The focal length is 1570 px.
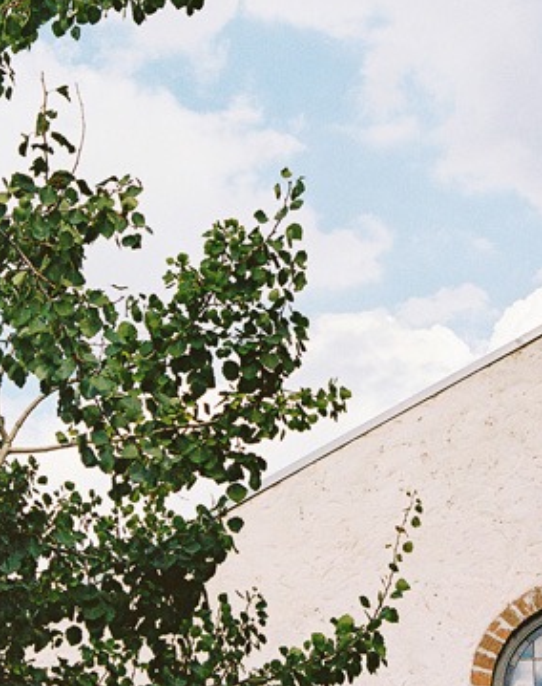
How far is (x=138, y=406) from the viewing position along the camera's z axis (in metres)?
6.58

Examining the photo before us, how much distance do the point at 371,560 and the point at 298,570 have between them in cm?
52

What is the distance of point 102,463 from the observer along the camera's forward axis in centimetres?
654

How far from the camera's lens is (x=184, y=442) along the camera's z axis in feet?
22.1

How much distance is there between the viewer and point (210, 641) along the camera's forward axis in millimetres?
7282

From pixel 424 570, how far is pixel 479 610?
48cm

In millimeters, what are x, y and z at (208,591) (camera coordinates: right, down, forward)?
(-427, 1748, 11401)

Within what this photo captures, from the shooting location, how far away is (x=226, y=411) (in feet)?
22.6

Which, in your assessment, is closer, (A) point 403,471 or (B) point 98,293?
(B) point 98,293

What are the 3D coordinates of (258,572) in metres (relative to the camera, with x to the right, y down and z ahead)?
(-0.08, 1.62, 11.41)

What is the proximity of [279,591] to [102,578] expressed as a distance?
4.49m

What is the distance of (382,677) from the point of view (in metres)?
11.0

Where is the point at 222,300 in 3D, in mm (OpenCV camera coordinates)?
(-210, -185, 6943)

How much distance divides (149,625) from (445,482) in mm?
4848

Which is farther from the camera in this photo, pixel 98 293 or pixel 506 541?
pixel 506 541

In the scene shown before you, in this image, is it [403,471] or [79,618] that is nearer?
[79,618]

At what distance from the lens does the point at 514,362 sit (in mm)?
11682

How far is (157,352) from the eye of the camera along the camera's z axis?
6796 millimetres

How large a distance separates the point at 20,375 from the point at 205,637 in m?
1.54

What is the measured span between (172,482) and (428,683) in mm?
4861

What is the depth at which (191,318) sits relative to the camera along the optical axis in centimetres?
692
